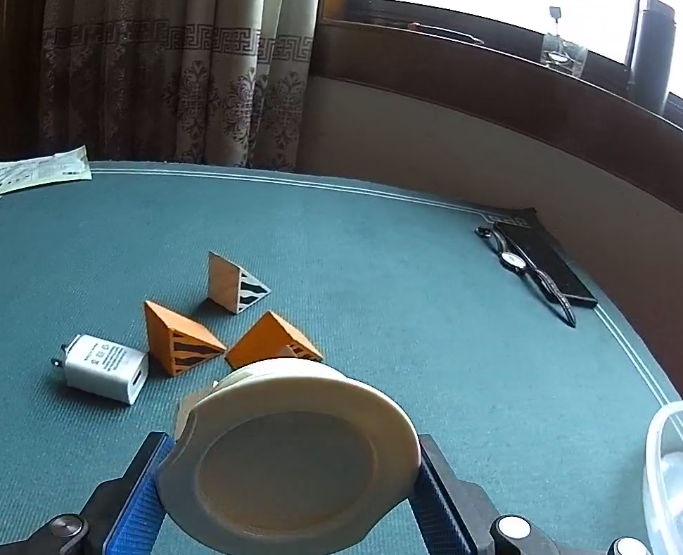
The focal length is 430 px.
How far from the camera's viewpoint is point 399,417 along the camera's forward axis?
0.10m

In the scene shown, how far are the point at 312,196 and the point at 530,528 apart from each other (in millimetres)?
469

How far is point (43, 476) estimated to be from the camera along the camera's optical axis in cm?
16.1

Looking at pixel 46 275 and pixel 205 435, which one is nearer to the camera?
pixel 205 435

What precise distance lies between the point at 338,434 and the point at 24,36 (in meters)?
1.17

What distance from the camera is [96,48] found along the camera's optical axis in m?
0.68

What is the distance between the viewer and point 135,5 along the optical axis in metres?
0.64

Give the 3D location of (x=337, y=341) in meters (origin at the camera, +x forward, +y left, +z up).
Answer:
(0.302, 0.003, -0.045)

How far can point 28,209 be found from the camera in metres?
0.37

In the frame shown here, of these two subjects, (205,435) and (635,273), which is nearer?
(205,435)

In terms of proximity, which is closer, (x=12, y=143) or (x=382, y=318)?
(x=382, y=318)

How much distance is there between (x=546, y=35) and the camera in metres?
0.55

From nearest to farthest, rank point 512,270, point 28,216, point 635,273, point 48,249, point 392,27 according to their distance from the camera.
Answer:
point 48,249 → point 28,216 → point 512,270 → point 635,273 → point 392,27

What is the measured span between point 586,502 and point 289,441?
0.23 meters

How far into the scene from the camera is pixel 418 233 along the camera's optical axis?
484 millimetres

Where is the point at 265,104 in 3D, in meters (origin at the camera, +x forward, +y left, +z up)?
(0.736, 0.129, 0.318)

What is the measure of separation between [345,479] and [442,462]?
0.03 metres

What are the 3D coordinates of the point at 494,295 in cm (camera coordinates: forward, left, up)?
(40.5, -15.0, -1.5)

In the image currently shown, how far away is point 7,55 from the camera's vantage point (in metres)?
0.70

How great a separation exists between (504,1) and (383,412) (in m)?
0.80

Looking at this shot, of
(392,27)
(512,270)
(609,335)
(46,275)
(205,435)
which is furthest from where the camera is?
(392,27)

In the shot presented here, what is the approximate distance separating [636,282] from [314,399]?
66.8cm

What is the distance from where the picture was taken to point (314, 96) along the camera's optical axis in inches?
30.04
